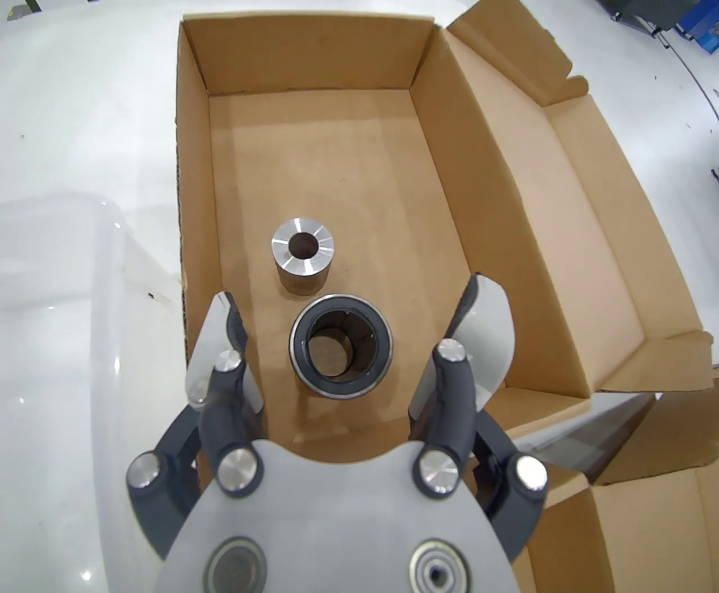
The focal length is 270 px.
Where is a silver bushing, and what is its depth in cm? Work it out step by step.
Pixel: (303, 264)
Edge pixels: (276, 264), (334, 246)
Apparent size = √((334 - 276)² + (264 - 246)²) = 61 px
Physical size ≈ 3.6 cm
Depth = focal length · physical size / apparent size = 270 · 3.6 / 61 = 15.9 cm
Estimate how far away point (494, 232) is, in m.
0.198
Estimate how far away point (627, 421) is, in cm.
19.9
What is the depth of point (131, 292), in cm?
11.5
